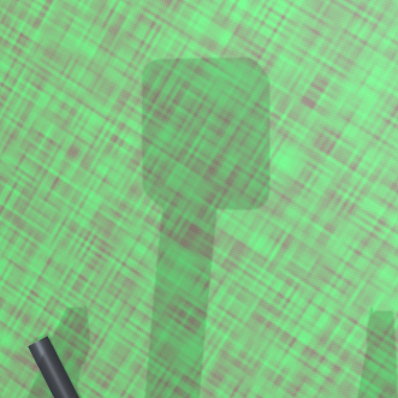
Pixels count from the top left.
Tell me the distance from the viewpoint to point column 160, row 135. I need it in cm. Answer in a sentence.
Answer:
Along the camera's viewing axis, point column 160, row 135 is 17.8 cm out.
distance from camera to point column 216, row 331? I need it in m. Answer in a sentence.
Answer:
In camera coordinates, point column 216, row 331 has a depth of 0.176 m.
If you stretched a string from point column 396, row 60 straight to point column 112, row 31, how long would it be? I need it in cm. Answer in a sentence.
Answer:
The 3D distance between point column 396, row 60 and point column 112, row 31 comes to 8.2 cm.
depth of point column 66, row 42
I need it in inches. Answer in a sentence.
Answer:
The depth of point column 66, row 42 is 7.3 in.
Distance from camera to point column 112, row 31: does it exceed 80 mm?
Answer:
yes
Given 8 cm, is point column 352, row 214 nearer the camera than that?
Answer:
no
